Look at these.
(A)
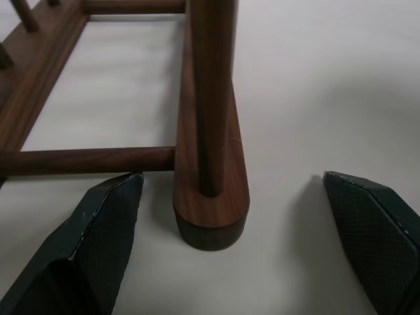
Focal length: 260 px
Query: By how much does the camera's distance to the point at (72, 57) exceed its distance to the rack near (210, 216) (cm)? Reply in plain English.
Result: Relative to the camera, the point at (72, 57) is deeper than the rack near (210, 216) by 8.2 cm.
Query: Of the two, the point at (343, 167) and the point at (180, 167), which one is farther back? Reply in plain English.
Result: In this photo, of the point at (343, 167) and the point at (180, 167), the more distant one is the point at (343, 167).
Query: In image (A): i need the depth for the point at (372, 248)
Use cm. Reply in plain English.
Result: Along the camera's viewing axis, the point at (372, 248) is 7.0 cm out.
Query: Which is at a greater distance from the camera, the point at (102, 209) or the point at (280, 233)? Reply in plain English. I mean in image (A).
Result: Between the point at (102, 209) and the point at (280, 233), the object deeper in the scene is the point at (280, 233).
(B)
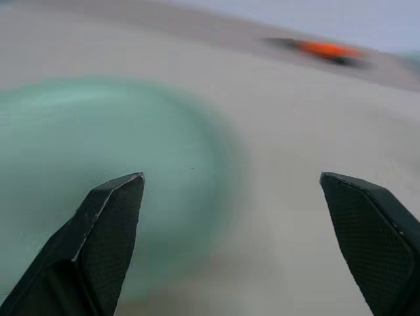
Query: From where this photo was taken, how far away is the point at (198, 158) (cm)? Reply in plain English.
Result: The camera sees the point at (198, 158) at a depth of 20.5 cm.
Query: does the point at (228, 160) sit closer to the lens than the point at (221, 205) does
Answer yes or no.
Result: No.
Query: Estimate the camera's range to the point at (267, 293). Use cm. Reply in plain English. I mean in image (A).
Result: Seen from the camera, the point at (267, 293) lies at a depth of 8.2 cm.
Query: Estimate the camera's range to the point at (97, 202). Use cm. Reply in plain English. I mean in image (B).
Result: In camera coordinates, the point at (97, 202) has a depth of 7.0 cm.
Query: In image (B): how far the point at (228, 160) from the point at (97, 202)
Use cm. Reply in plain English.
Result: The estimated distance from the point at (97, 202) to the point at (228, 160) is 14.6 cm.
